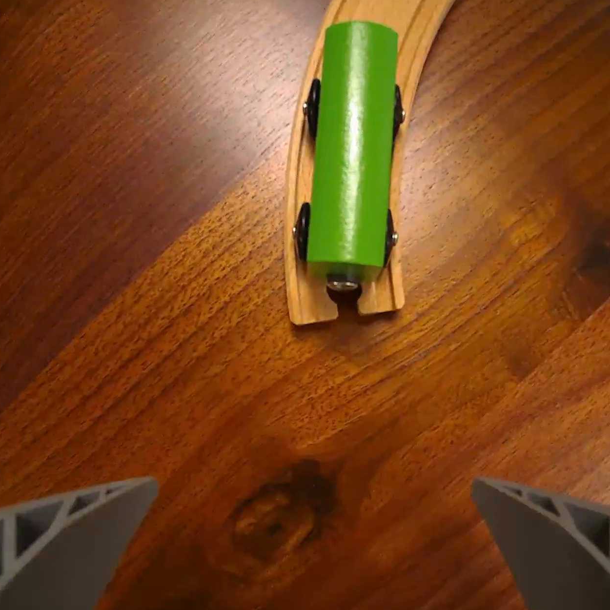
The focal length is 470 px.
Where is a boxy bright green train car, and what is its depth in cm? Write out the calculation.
Location: (345, 233)
Endpoints: (341, 291), (358, 21)
Apparent size = √((358 - 341)² + (291 - 21)²) = 271 px
True size ≈ 7.8 cm
Distance from the camera = focal length · true size / apparent size = 470 · 7.8 / 271 = 13.5 cm
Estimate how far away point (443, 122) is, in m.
0.172
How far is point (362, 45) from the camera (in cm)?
12.6
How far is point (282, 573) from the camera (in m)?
0.177
